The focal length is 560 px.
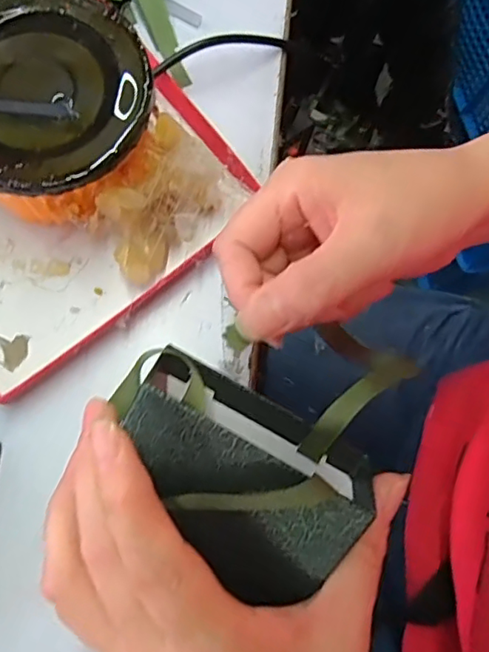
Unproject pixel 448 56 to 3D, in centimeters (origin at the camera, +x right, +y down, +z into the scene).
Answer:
(31.4, -42.2, 85.6)

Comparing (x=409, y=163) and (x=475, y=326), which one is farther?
(x=475, y=326)

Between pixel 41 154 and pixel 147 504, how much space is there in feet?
0.585

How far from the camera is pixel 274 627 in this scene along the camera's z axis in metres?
0.194

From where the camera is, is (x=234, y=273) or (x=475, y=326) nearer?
(x=234, y=273)

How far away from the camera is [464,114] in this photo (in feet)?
2.863

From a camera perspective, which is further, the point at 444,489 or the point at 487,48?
the point at 487,48

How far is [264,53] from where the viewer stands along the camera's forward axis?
36.9cm

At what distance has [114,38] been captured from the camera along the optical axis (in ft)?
0.896

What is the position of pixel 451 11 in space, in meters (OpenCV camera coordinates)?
(0.308, -0.474, 0.820)

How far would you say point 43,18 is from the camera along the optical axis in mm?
272

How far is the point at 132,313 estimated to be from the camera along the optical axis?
307 mm

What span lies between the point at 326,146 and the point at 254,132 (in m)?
0.728

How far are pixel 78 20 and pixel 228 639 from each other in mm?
284

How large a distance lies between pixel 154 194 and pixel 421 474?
0.846ft

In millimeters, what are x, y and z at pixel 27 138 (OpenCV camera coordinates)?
(-108, -94, 262)

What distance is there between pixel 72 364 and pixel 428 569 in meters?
0.252

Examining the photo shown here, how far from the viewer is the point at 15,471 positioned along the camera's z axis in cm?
30.0

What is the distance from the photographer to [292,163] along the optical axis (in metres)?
0.231

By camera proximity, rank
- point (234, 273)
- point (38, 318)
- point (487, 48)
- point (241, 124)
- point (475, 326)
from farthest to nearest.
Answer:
point (487, 48), point (475, 326), point (241, 124), point (38, 318), point (234, 273)

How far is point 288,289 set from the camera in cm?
20.9

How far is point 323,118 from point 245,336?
0.922 m

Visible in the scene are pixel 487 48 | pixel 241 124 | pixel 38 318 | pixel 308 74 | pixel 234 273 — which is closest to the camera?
pixel 234 273
